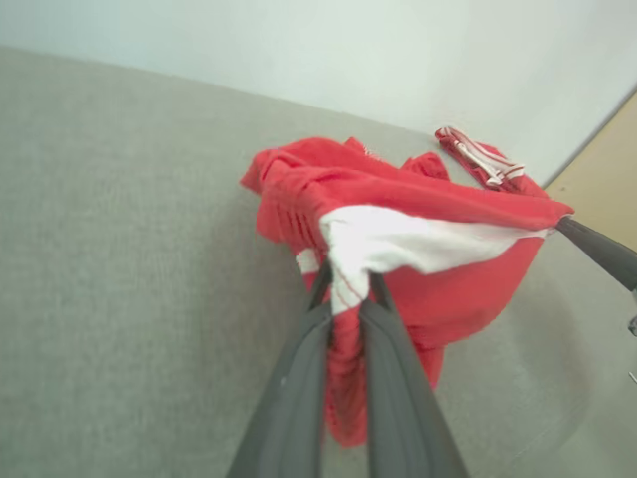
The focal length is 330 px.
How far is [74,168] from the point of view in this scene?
0.780ft

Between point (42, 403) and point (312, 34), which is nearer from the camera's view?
point (42, 403)

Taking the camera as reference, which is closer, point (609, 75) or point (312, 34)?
point (312, 34)

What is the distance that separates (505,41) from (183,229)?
87.0 cm

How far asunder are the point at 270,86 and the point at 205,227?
0.446m

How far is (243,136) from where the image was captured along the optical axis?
0.367 meters

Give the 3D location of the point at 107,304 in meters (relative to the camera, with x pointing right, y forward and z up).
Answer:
(-0.116, 0.180, -0.036)

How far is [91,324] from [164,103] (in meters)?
0.278

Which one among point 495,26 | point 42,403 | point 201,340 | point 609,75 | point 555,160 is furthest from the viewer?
point 555,160

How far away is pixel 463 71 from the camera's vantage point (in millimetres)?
747

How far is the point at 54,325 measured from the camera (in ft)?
0.536

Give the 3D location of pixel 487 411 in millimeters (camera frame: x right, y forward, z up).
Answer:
(127, 225, -131)

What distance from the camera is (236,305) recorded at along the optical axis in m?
0.209

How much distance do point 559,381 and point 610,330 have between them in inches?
7.67

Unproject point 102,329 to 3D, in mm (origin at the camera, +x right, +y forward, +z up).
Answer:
(-113, 171, -48)

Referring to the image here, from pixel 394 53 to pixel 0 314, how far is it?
0.717 metres

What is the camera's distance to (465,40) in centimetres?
69.5

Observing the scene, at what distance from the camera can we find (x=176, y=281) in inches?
8.06

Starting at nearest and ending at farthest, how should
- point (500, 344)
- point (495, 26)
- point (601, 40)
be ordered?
point (500, 344) → point (495, 26) → point (601, 40)

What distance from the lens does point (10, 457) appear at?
12.7 centimetres

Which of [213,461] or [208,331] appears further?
[208,331]

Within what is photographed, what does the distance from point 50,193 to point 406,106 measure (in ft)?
2.350

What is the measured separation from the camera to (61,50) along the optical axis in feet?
1.466
